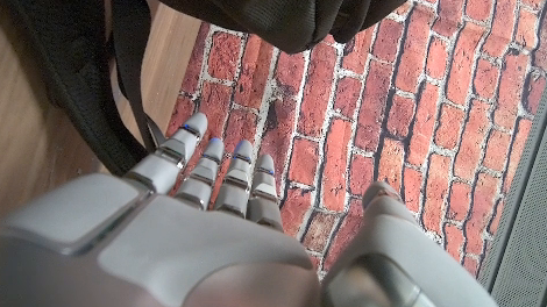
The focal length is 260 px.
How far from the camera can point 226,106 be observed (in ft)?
1.683

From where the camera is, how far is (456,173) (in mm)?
636

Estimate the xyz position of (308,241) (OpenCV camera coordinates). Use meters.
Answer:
(0.075, 0.174, 0.563)

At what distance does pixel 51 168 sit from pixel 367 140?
0.543 m

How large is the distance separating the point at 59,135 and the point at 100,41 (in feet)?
0.227

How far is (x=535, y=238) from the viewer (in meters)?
1.207

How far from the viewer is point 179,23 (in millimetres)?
362

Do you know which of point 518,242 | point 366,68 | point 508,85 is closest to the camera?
point 366,68

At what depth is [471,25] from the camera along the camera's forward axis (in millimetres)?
623

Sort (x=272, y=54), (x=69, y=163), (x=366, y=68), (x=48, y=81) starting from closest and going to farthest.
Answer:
1. (x=48, y=81)
2. (x=69, y=163)
3. (x=272, y=54)
4. (x=366, y=68)

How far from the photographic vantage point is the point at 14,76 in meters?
0.126

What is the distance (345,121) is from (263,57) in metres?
0.214

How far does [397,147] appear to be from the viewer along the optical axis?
598mm

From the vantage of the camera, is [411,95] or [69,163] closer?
[69,163]

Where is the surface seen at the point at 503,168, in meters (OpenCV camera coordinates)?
(0.561, 0.032, 0.656)

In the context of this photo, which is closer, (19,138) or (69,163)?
(19,138)

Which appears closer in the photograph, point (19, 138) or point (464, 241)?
point (19, 138)

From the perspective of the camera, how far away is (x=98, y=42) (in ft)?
0.529

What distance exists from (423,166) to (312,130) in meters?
0.285

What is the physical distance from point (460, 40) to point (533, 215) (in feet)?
3.595

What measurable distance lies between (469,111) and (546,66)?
0.743 ft

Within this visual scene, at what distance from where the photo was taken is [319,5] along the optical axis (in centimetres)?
14.2

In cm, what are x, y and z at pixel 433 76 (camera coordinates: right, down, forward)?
(37.0, -16.6, 61.3)
